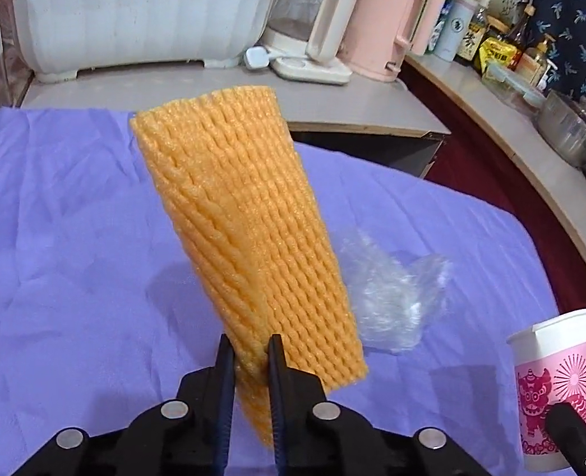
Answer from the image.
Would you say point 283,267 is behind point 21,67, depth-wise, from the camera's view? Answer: no
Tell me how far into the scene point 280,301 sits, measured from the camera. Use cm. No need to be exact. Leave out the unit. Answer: 12
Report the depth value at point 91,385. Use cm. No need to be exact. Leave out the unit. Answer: 16
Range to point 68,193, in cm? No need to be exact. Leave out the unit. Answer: 23
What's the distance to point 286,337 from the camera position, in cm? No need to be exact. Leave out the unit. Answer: 12
